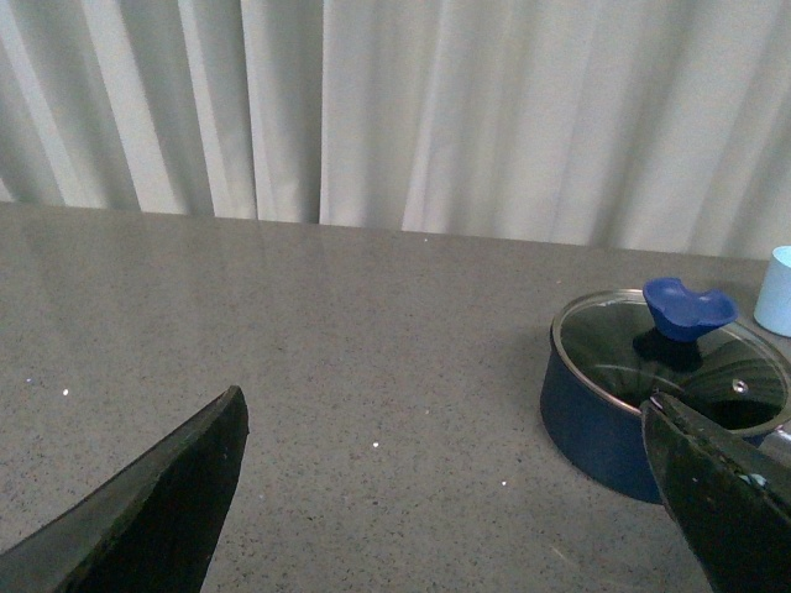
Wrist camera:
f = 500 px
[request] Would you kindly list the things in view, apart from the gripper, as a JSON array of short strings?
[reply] ["dark blue pot", "glass lid with a blue knob", "light blue cup-like object", "speckled tabletop", "white curtain"]
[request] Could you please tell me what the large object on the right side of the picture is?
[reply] It is a dark blue cooking pot covered with a glass lid.
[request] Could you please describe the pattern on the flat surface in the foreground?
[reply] The surface is greyish brown and covered with fine speckles, with a few brighter white flecks.
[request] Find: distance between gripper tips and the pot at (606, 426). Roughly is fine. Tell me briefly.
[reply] Distance from the fingertips to the pot at (606, 426): 281 mm.
